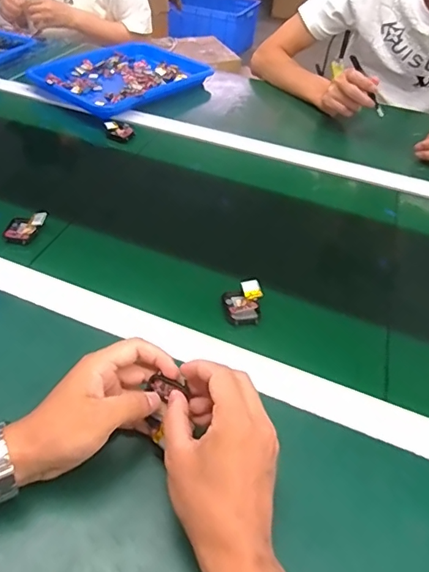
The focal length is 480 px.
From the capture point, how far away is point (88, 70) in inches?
36.08

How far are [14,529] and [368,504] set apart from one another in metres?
0.271

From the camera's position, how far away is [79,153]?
4.416ft

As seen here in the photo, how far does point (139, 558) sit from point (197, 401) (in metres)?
0.114

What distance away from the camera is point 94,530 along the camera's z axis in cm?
38.4

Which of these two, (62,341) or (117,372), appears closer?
(117,372)

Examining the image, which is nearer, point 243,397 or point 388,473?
point 243,397

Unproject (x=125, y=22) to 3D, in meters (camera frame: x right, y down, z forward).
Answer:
(-0.224, -0.667, 1.128)

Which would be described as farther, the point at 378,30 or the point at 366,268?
the point at 366,268

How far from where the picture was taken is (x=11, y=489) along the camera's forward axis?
35.7 centimetres

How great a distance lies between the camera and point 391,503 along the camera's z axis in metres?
0.423

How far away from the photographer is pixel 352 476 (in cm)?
43.5

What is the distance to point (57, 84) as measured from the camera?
2.727 ft

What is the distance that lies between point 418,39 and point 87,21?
753 millimetres

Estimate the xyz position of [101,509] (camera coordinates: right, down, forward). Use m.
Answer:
(-0.089, 0.169, 0.394)

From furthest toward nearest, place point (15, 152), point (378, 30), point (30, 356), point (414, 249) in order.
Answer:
point (15, 152) > point (414, 249) > point (378, 30) > point (30, 356)

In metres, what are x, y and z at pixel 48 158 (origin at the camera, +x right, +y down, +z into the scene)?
(-0.495, -0.379, 1.363)

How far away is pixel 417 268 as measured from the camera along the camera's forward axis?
3.547ft

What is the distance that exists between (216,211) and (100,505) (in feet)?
3.661

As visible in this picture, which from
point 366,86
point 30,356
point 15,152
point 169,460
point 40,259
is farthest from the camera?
point 15,152

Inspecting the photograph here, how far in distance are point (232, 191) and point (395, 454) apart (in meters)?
1.030

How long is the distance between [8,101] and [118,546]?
816 millimetres

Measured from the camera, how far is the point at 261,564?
327 mm
